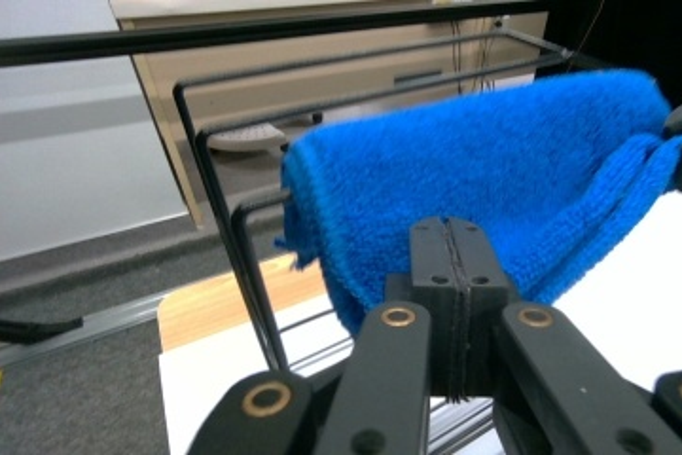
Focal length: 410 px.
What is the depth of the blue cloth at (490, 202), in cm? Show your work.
Physical size: about 13.6 cm
Opposite edges: (287, 247), (678, 162)
Apparent size = sqrt((678 - 287)^2 + (247 - 162)^2) = 400 px
Depth = focal length * physical size / apparent size = 410 * 13.6 / 400 = 13.9 cm
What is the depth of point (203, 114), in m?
1.242
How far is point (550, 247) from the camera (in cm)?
13.4
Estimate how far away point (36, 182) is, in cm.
107.9
